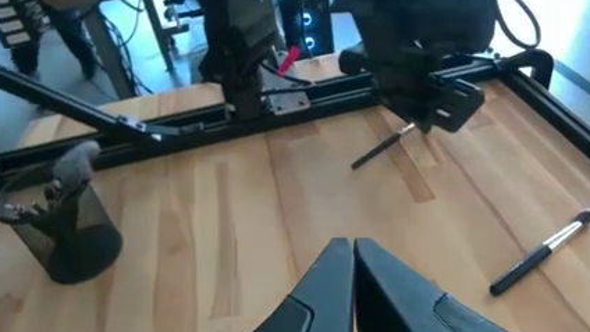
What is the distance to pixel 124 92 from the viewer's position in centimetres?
170.3

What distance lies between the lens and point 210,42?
56.1 cm

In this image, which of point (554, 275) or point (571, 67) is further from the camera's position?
point (571, 67)

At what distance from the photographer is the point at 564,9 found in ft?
8.882

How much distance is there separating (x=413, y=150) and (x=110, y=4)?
88.27 inches

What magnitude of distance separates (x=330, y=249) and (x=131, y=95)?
175.7cm

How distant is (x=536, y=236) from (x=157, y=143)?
0.472m

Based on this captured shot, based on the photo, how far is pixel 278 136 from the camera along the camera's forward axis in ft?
2.047

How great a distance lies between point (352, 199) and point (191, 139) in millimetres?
250

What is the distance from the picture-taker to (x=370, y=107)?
642mm

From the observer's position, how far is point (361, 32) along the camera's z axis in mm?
454

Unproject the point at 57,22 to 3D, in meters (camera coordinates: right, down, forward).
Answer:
(-0.809, -0.489, 1.595)

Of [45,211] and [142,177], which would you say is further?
[142,177]

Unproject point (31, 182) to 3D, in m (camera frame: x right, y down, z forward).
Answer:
(-0.267, 0.017, 0.470)

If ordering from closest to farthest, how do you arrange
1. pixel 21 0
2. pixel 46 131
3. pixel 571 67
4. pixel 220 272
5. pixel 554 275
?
pixel 554 275
pixel 220 272
pixel 46 131
pixel 21 0
pixel 571 67

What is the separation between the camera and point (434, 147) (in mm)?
552

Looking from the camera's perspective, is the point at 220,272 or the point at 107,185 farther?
the point at 107,185

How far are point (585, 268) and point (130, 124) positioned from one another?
1.760 feet

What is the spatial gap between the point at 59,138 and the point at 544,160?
0.670 m

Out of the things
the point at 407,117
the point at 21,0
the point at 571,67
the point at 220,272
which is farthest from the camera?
the point at 571,67

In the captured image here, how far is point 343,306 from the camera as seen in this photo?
0.070 metres

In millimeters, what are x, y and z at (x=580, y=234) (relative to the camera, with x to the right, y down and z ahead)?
(275, 66, 419)

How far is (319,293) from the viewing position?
2.93 inches
